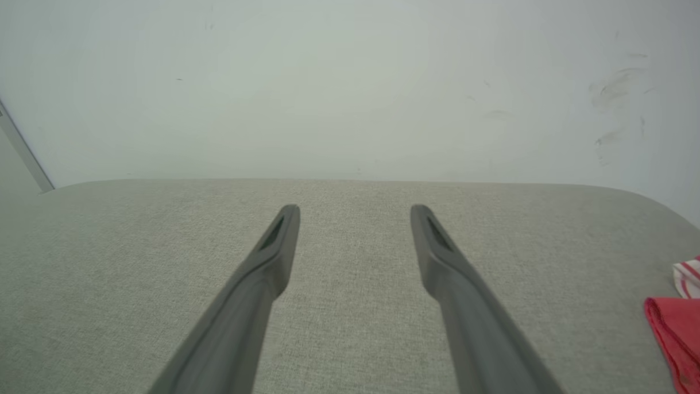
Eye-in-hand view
The surface at (x=302, y=129) to the surface at (x=70, y=178), how far?
Roughly 78 cm.
From where this photo was taken, how far away is the surface at (x=610, y=316)?
Depth: 21 cm.
Who is nearer to the camera, the surface at (x=433, y=12) or the surface at (x=277, y=122)?
The surface at (x=433, y=12), I think.
